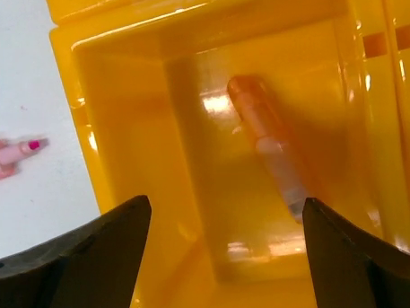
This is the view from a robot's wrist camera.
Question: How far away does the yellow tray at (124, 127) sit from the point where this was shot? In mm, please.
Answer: 161mm

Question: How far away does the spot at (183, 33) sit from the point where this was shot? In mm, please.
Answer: 148mm

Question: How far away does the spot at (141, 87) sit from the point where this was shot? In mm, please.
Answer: 182mm

